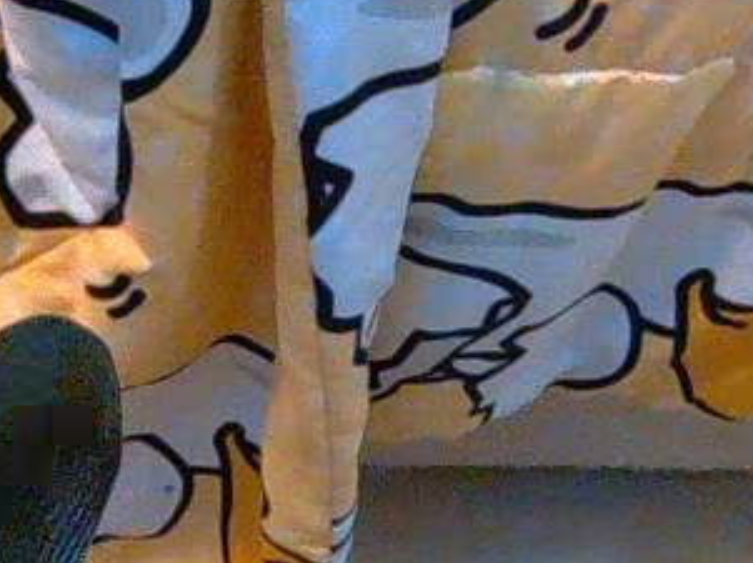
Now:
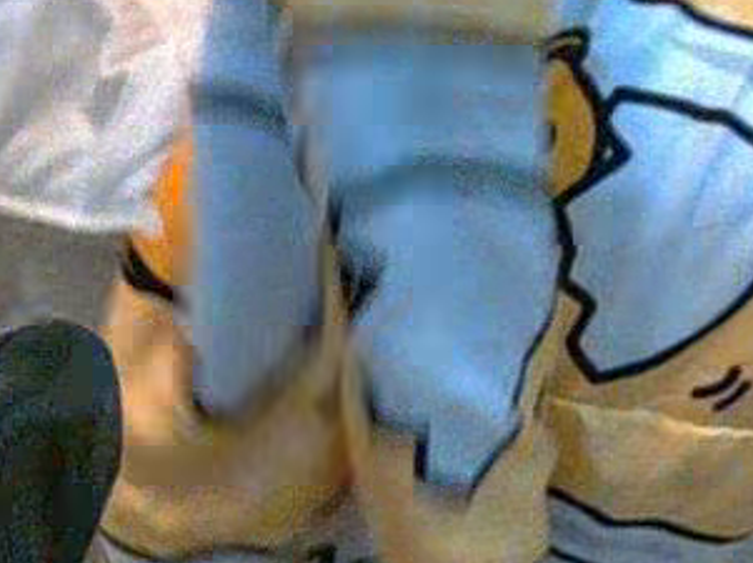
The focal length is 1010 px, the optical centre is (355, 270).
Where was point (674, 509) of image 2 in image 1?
[547, 184]
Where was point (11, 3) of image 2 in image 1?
out of view
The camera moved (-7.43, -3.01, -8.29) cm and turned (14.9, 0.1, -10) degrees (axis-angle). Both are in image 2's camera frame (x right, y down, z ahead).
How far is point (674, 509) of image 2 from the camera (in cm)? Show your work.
Same point in image 1: (547, 184)
Lens distortion: small
With the camera's turn undone = (547, 184) rotated by (-14.9, -0.1, 10) degrees = (537, 483)
Parallax in x = 537 − 674 = -137 px
Pixels from centre = 537 − 355 = 182 px
Depth = (focal length × move right − pixels from centre × move ahead) / parallax = (1010 × (-7.43) − 182 × (-8.29)) / (-137) = (-7504.3 − (-1508.78)) / (-137) = -5995.52 / (-137) = 43.8 cm
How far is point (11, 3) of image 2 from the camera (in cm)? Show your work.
Same point in image 1: out of view, so can't triangulate
Depth by eye ≈ 40.8 cm
